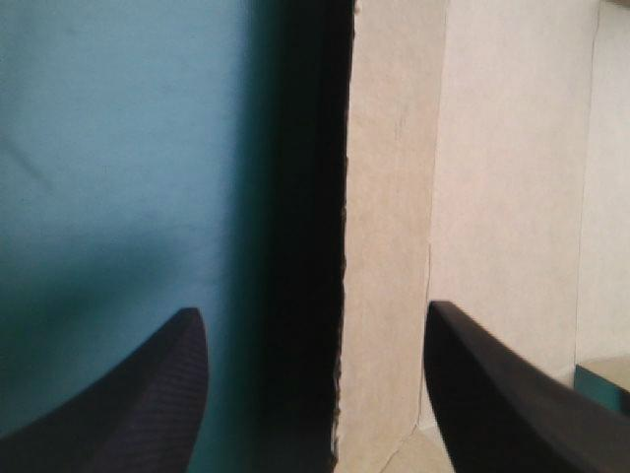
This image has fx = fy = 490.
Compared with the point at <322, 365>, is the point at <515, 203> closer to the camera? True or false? false
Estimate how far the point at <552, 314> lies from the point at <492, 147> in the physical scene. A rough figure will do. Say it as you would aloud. one hundred thirty-five millimetres
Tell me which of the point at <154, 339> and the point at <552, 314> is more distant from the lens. the point at <552, 314>
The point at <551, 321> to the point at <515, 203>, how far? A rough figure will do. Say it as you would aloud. ninety-six millimetres
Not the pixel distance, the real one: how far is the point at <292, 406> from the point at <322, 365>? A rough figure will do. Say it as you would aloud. twenty-one millimetres
